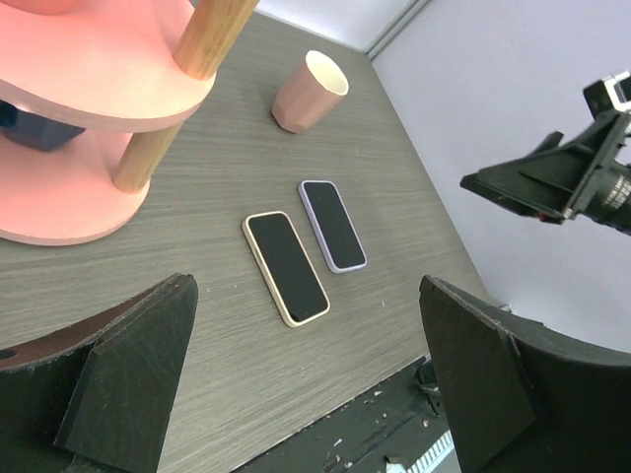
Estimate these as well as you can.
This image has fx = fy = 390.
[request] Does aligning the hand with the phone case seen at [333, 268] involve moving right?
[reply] Yes.
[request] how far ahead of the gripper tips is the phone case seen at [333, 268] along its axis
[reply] 23.7 cm.
